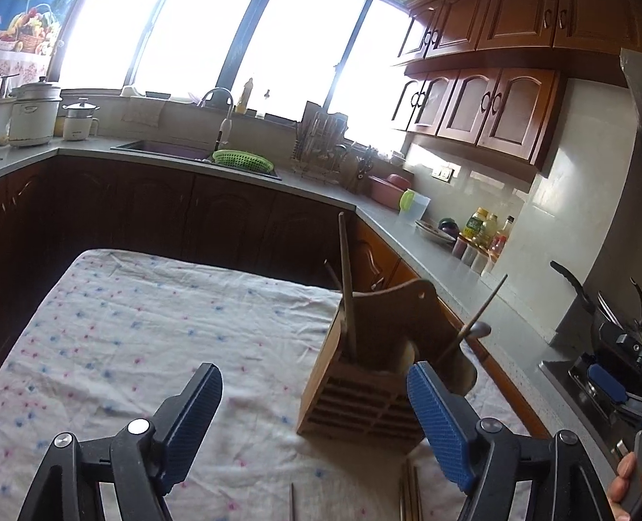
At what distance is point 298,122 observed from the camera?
1.563 m

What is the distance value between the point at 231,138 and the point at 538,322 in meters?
1.666

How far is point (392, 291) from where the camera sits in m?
0.310

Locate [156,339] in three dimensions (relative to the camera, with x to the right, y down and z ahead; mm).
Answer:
(-224, 104, 351)

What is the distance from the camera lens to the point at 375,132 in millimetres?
1978

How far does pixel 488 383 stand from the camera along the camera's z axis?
1.578 ft

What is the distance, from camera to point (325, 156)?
64.42 inches

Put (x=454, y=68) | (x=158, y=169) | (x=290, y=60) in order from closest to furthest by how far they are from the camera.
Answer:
(x=158, y=169)
(x=454, y=68)
(x=290, y=60)

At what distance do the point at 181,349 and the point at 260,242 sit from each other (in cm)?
96.8

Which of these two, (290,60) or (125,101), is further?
(290,60)

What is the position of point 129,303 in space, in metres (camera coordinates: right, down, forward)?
(-0.296, 0.061, 0.388)

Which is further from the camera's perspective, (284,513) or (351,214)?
(351,214)

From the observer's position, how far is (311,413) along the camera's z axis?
0.292 m

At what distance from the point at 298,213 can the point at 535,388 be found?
1.100 meters

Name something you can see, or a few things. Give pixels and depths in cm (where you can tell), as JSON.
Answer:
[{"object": "grey countertop", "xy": [454, 267]}, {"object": "white floral cloth", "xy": [119, 344], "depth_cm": 31.4}, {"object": "wooden utensil holder", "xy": [361, 392], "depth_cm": 27.4}, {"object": "pan", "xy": [598, 305]}, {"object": "upright wooden-handled utensil", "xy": [346, 291]}, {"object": "spoon", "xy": [473, 327], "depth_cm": 31.5}]

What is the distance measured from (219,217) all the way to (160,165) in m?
0.341

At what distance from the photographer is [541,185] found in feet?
2.797

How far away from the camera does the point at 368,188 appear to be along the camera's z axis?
1802mm
